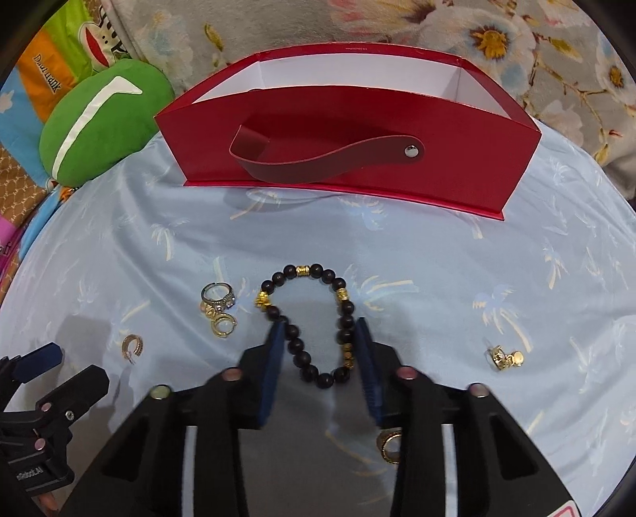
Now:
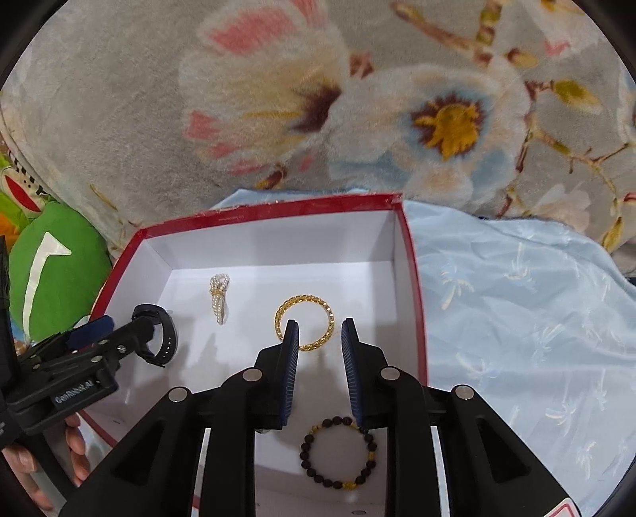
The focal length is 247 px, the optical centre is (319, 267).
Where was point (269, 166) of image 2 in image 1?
[381, 34]
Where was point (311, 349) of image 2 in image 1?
hidden
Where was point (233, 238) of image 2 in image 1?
[349, 64]
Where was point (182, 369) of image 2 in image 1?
hidden
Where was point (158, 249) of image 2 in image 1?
[265, 73]
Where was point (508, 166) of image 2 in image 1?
[523, 79]
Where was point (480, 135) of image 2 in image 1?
[507, 51]
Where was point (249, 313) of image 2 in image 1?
hidden
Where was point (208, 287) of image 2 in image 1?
hidden
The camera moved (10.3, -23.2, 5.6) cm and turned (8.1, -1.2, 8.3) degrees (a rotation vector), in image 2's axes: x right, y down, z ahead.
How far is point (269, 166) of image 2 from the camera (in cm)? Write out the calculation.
In image 1: (381, 34)
Lens distortion: too large to triangulate
Depth by eye ~ 23.9 cm
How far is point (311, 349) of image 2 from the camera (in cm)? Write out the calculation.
In image 1: hidden, so can't triangulate
Depth by eye ~ 21.7 cm
